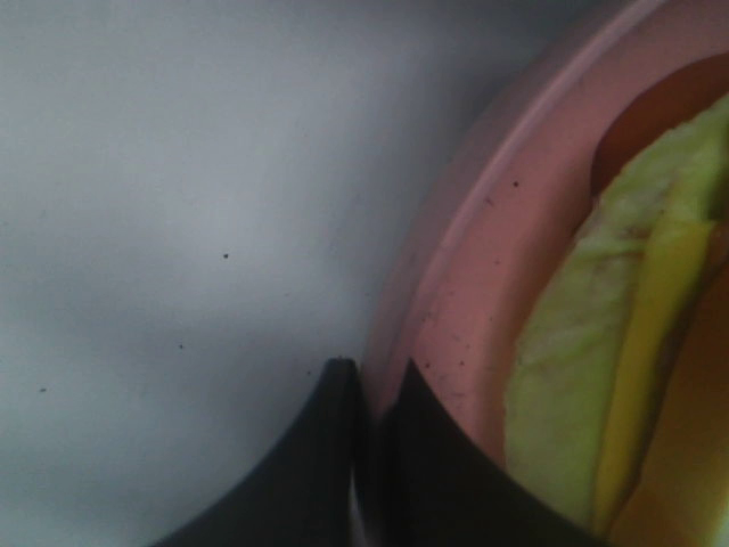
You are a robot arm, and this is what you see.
[INFO] camera range to the sandwich: 5 inches
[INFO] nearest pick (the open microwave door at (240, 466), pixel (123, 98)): open microwave door not found
[INFO] the pink plate at (478, 262)/pixel (197, 367) closer to camera: the pink plate at (478, 262)
[INFO] distance from pixel (447, 326) to pixel (255, 225): 4 inches
